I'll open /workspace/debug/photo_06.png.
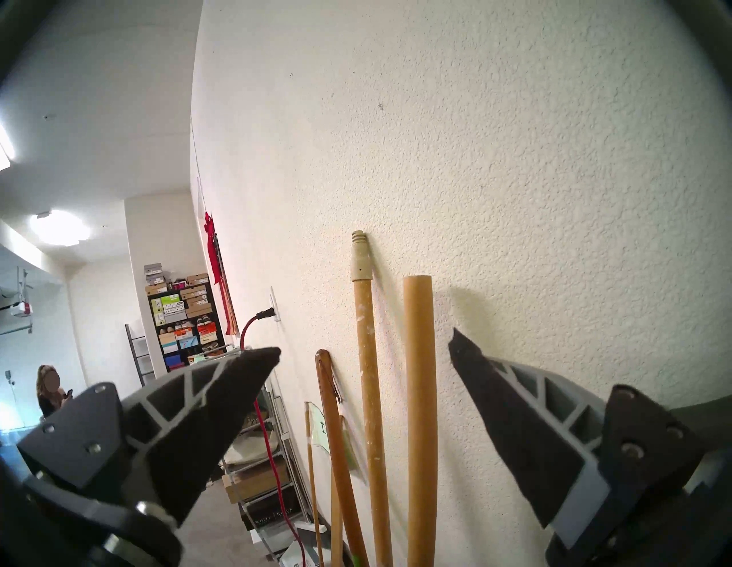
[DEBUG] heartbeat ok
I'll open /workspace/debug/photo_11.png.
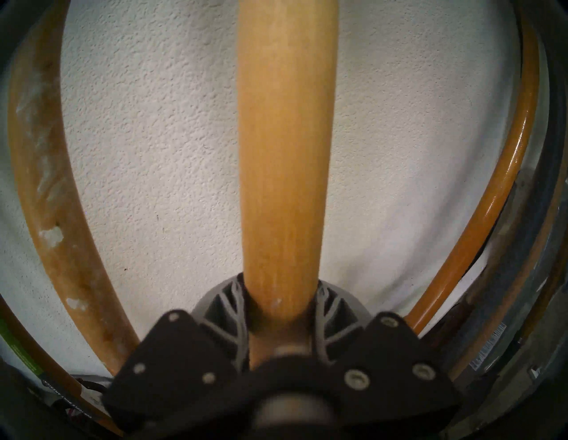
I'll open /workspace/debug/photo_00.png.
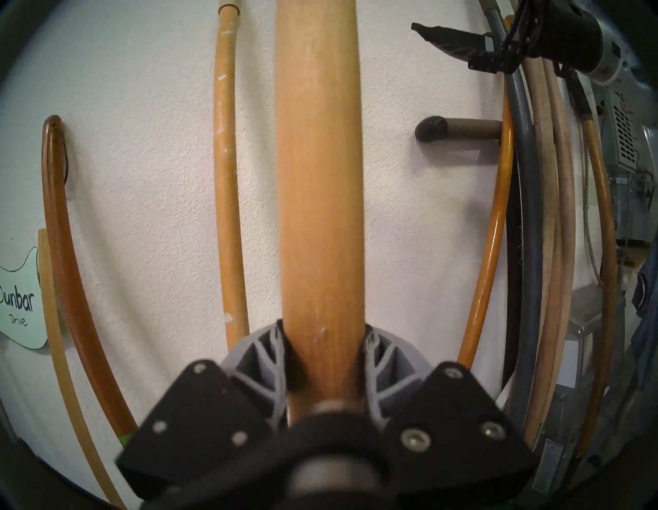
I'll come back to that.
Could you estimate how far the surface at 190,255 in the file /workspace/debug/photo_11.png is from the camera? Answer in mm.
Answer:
248 millimeters.
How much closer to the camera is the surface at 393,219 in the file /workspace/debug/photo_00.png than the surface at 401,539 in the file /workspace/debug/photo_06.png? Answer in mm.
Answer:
105 millimeters.
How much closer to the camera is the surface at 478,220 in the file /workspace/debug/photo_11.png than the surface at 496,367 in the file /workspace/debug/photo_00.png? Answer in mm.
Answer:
358 millimeters.
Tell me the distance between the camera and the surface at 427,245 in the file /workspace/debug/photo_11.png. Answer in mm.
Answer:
388 millimeters.
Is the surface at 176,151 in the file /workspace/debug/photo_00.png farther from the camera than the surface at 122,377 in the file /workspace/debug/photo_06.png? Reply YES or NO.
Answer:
NO.
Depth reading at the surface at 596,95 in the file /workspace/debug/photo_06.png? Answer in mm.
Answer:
147 millimeters.
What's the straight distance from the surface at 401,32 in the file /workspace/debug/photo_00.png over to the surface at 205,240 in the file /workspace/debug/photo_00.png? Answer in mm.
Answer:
455 millimeters.
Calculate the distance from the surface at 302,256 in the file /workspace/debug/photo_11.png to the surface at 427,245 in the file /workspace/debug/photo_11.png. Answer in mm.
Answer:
399 millimeters.
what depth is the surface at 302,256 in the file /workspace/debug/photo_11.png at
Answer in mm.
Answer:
94 millimeters.
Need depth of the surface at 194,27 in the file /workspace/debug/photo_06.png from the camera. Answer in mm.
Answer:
1567 millimeters.
